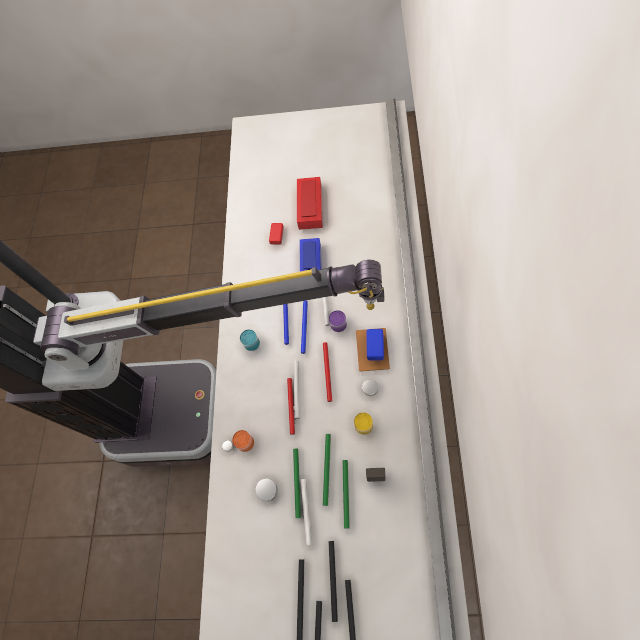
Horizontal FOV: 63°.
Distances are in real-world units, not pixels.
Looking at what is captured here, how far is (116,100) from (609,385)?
3510 mm

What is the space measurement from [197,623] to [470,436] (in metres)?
1.650

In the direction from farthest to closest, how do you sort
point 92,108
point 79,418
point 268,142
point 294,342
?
point 92,108 → point 268,142 → point 79,418 → point 294,342

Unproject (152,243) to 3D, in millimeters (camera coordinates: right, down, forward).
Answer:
(-1040, -475, 3259)

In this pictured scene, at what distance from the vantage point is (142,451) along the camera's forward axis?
2.455m

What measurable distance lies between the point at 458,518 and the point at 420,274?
1.191 meters

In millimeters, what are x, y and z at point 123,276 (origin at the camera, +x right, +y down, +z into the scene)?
(-1190, -264, 3180)

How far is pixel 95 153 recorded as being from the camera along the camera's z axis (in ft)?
11.914

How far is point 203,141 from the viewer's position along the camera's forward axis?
11.705ft

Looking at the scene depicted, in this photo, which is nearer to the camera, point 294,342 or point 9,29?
point 294,342

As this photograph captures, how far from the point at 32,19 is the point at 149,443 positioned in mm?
2361

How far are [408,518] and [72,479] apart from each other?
1875mm

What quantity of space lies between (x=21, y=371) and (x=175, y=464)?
1082mm

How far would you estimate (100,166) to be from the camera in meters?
3.576

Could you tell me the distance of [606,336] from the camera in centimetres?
60.8

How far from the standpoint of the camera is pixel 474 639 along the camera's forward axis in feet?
7.272

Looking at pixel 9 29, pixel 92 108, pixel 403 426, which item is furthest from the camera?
pixel 92 108

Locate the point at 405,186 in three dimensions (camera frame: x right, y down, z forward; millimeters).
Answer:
(356, -556, 2186)

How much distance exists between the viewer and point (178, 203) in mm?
3368

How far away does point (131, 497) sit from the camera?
2.622 meters

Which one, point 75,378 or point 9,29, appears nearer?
point 75,378

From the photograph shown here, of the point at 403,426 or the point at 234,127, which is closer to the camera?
the point at 403,426

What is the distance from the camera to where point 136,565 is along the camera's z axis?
2.486 m
